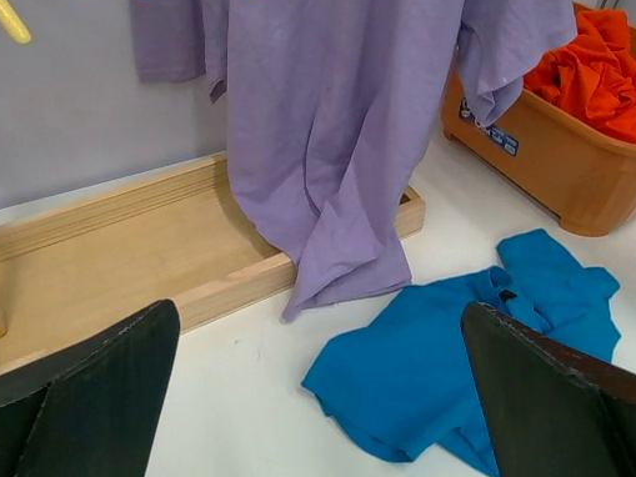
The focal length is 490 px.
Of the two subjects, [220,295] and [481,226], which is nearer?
[220,295]

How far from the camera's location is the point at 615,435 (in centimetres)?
7.2

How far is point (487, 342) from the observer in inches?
5.08

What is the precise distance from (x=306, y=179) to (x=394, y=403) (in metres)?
0.316

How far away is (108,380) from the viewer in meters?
0.100

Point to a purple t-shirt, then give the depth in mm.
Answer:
(341, 110), 593 mm

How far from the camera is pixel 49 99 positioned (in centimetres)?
66.9

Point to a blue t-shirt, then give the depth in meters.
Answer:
[452, 360], 0.503 meters

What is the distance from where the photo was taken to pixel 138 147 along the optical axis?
76.5cm

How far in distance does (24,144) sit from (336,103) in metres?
0.452

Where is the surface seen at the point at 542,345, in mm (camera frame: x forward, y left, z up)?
(105, -50, -24)

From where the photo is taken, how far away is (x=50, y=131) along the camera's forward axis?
70.0 cm

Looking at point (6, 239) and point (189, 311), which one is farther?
point (6, 239)

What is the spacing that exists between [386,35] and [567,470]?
48.7 centimetres

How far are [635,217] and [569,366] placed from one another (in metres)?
0.728

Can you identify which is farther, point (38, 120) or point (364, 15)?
point (38, 120)

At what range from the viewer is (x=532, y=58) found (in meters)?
0.444

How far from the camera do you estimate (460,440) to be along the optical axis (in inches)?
18.86

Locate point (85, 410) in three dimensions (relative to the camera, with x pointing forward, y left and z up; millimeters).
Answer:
(91, 44, -32)
